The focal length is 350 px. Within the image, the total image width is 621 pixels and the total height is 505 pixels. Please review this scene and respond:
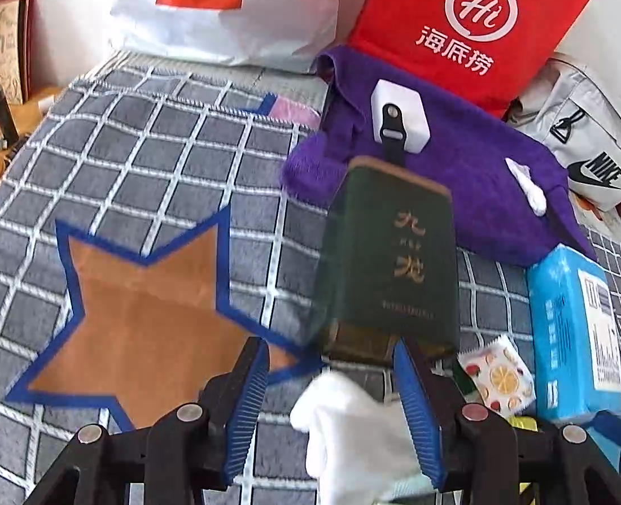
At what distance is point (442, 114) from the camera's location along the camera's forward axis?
0.382 meters

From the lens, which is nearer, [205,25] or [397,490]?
[397,490]

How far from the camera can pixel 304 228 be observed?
25.3cm

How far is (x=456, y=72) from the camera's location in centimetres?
35.2

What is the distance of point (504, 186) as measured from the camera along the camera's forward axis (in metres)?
0.362

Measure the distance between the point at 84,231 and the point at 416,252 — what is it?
8.50 inches

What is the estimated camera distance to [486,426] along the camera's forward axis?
0.066 meters

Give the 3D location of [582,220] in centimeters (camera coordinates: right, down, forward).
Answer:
(42.3, -5.3, 41.8)

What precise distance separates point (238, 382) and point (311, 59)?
0.345m

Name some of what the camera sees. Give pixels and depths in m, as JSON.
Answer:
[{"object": "grey checked fuzzy blanket", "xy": [157, 160], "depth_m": 0.248}, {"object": "crumpled soft white cloth", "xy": [360, 443], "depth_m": 0.139}, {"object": "dark green box", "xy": [394, 262], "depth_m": 0.186}]

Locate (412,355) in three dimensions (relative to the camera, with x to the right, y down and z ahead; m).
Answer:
(0.031, 0.032, 0.101)

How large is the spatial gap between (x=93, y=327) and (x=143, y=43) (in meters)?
0.301

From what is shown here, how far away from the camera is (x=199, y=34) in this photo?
0.275 m

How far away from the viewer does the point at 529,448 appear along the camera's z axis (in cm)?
6.1

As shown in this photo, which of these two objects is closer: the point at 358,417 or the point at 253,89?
the point at 358,417

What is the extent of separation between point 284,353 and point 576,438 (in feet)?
0.558

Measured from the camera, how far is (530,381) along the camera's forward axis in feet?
0.716

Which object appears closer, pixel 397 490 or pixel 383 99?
pixel 397 490
